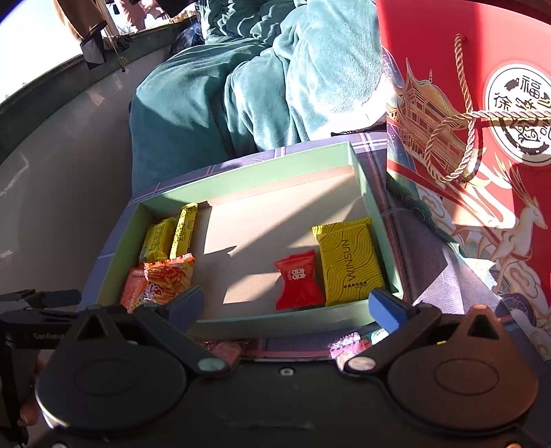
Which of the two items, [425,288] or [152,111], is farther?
[152,111]

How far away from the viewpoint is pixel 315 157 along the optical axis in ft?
1.183

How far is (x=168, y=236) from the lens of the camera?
0.387 m

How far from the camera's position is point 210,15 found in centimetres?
93.2

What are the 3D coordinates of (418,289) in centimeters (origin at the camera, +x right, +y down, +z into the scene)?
(13.6, 6.4, 23.3)

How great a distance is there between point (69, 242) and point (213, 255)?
0.904 m

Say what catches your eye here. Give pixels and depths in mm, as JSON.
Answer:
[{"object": "yellow winsun packet", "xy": [350, 264], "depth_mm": 254}, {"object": "red packet", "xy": [299, 280], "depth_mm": 260}, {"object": "red gift bag", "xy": [482, 138], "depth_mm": 150}]

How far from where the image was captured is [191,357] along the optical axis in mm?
57

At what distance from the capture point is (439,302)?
0.709ft

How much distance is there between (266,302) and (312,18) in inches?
17.65

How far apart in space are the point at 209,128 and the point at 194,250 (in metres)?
0.355

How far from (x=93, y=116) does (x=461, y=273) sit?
145.8 cm

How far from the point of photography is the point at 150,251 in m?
0.364

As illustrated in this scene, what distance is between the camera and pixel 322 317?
20.5 cm

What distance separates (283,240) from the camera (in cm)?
32.8

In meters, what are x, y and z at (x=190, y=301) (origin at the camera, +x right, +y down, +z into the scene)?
(-0.044, 0.035, 0.109)

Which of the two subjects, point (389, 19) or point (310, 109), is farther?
point (310, 109)

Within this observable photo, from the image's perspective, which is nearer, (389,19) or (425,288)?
(389,19)
